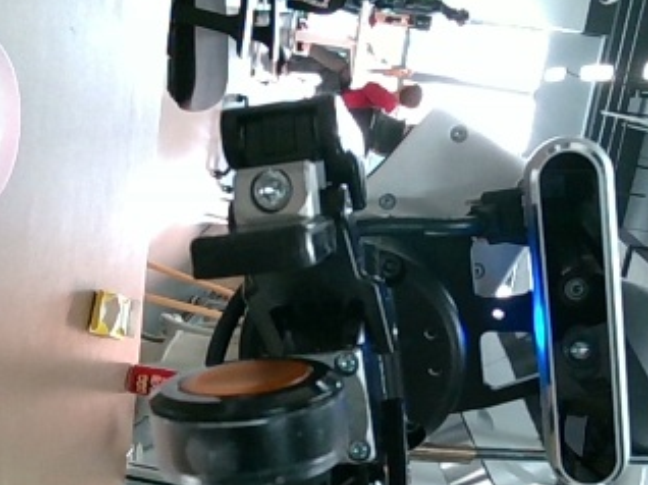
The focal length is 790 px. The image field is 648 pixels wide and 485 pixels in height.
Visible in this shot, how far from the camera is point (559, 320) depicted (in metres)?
0.186

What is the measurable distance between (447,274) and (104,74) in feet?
3.576

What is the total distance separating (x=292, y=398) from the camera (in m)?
0.140

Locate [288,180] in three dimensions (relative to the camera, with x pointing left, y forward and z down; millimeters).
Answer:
(8, 184, -14)

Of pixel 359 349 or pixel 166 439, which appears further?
pixel 359 349

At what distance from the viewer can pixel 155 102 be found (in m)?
1.454

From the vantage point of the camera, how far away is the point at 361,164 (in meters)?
0.199

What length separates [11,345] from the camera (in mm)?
1005

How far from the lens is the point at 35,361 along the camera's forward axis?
1084mm

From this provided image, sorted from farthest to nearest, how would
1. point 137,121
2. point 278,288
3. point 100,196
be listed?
point 137,121
point 100,196
point 278,288

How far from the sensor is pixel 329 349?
18.6 cm

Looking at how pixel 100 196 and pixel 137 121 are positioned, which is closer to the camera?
pixel 100 196

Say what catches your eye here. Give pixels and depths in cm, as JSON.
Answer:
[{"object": "switch", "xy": [263, 437], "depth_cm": 13.5}]

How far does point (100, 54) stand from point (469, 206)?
105.1 cm

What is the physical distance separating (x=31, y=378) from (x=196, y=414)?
1033 mm

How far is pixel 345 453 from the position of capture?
148 millimetres

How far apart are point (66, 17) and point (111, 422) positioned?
761mm

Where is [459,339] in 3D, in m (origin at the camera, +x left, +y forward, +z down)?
(-0.035, 0.202, 0.025)
